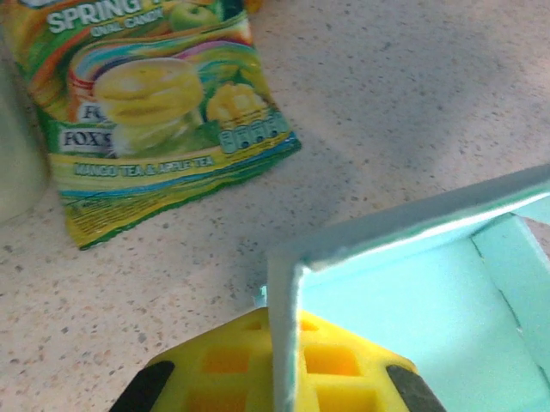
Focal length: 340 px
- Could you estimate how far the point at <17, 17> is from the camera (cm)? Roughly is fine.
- 16 cm from the camera.
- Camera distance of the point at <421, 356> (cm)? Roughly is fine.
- The camera is 20 cm from the point at <421, 356>.
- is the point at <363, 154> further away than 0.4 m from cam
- no
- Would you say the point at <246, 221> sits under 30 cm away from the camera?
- yes
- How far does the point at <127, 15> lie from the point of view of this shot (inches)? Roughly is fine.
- The camera is 6 in from the point at <127, 15>.
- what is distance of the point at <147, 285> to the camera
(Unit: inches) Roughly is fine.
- That's 7 in.
